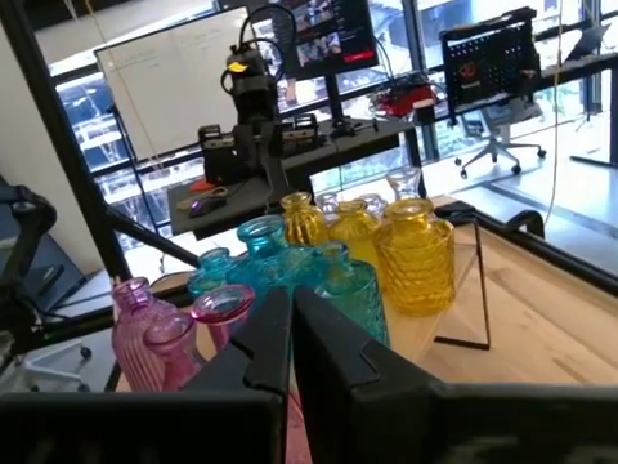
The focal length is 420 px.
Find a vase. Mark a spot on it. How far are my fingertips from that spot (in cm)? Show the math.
Where the fingertips would meet: pixel (290, 304), depth ~ 10.9 cm
Vase: pixel (415, 236), depth ~ 38.2 cm
Ahead = object depth - fingertip depth = 38.2 - 10.9 = 27.3 cm
Right of the fingertips ~ 14.0 cm
Down from the fingertips ~ -1.5 cm
Straight-line distance = sqrt(ahead**2 + right**2 + down**2) = sqrt(27.3**2 + 14.0**2 + (-1.5)**2) = 30.7 cm
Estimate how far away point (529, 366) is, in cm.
48.5
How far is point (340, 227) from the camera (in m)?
0.44
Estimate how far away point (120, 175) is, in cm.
364.6
